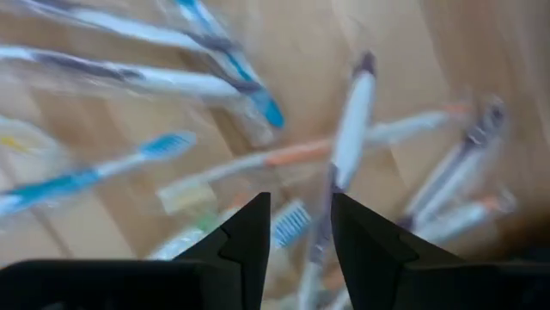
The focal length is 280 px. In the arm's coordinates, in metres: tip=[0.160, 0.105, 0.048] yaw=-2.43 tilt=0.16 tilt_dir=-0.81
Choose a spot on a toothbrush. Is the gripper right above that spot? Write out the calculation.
Toothbrush: pixel (170, 145)
Spot straight below the gripper: (293, 166)
Offset right in the image: about -0.072 m
Offset up in the image: about 0.013 m
Image right, in the arm's axes = (cos(yaw), sin(yaw)) = (cos(-2.43), sin(-2.43)) = (-0.757, -0.653)
Image up, in the arm's axes = (-sin(yaw), cos(yaw)) = (0.653, -0.757)
Move = offset right * image right + offset up * image up = -0.072 * (-0.757, -0.653) + 0.013 * (0.653, -0.757) = (0.063, 0.037) m
New position = tip + move = (0.160, 0.105) + (0.063, 0.037) = (0.223, 0.142) m
Length of the move = sqrt(0.063^2 + 0.037^2) = 0.073 m
Lined up (within 0.02 m)? 0.073 >= 0.02, so no
